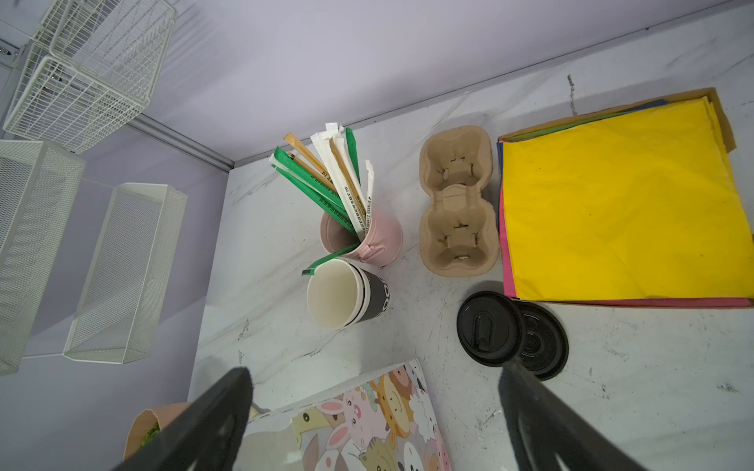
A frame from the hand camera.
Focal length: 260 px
Prompt: Tell me which way, left or right, the TCP should go for the yellow sheet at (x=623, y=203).
Response: right

Prompt: does the spare carrier fall within 0.6 m of gripper tips
Response: yes

